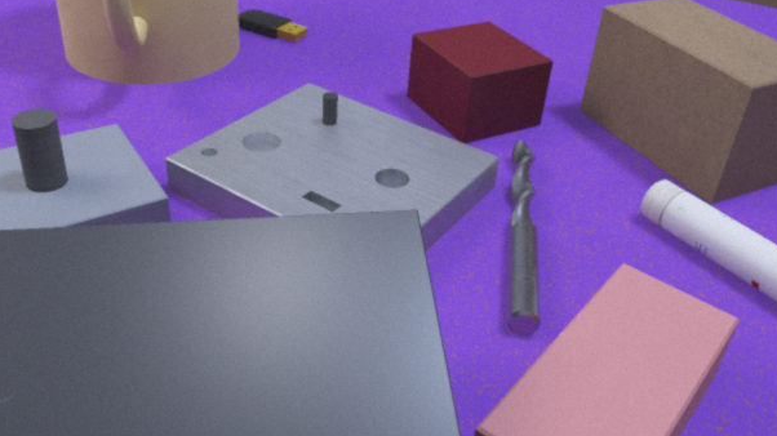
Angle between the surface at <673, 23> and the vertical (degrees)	90 deg
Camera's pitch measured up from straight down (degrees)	53 deg
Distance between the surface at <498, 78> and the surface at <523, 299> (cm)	11 cm
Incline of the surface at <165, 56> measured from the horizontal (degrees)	90 deg
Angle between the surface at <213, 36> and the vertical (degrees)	0 deg
